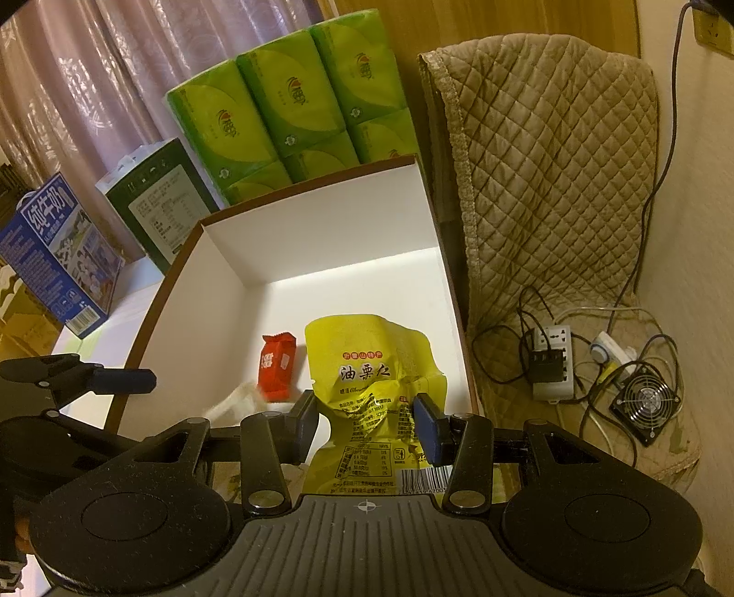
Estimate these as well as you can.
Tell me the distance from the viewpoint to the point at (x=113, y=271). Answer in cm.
The distance from the camera to the point at (x=113, y=271) is 60.1 cm.
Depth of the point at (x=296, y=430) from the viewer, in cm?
Looking through the camera, the point at (x=296, y=430) is about 10.3 cm away.
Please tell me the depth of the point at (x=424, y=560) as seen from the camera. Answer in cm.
The point at (x=424, y=560) lies at roughly 4.3 cm from the camera.
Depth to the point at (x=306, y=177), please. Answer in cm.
The distance from the camera to the point at (x=306, y=177) is 37.5 cm.
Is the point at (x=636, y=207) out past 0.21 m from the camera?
yes
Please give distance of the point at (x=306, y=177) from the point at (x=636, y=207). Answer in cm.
The vector from the point at (x=306, y=177) to the point at (x=636, y=207) has a length of 57.2 cm.
